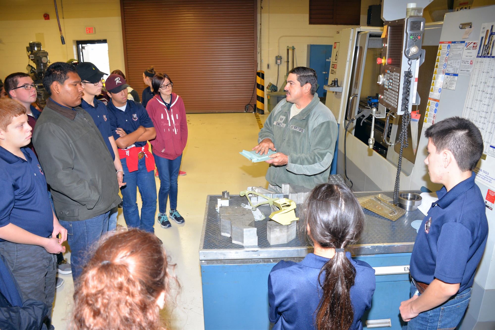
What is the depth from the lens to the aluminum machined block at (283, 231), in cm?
170.7
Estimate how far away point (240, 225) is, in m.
1.77
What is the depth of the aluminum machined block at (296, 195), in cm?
211.9
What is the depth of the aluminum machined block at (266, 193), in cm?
209.8
